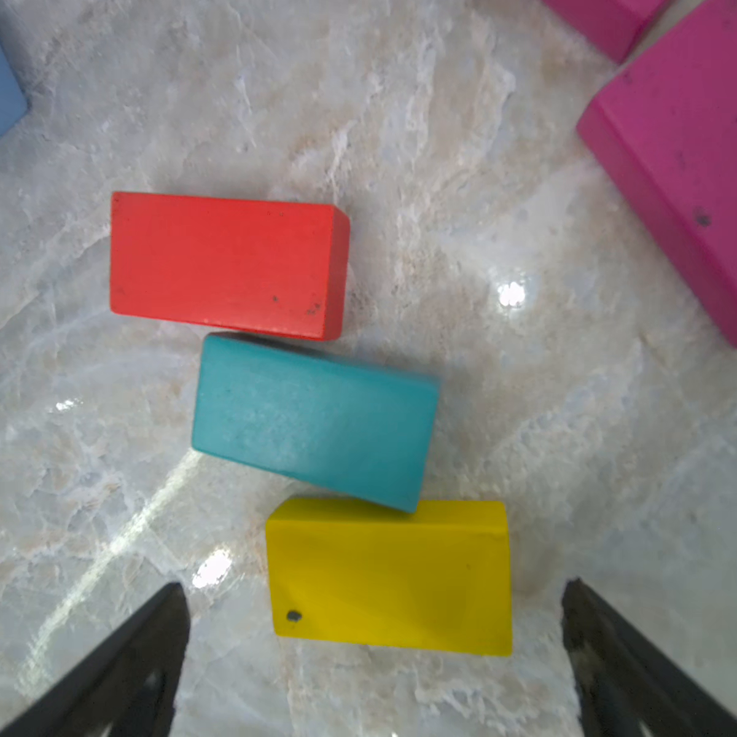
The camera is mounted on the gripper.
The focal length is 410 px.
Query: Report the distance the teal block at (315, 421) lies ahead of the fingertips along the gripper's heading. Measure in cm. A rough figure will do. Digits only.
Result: 2
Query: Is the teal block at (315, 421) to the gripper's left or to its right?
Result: left
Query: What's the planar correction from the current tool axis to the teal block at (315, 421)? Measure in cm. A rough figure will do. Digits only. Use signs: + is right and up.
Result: [-2, 3]
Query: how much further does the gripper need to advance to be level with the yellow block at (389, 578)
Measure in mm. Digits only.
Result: 7
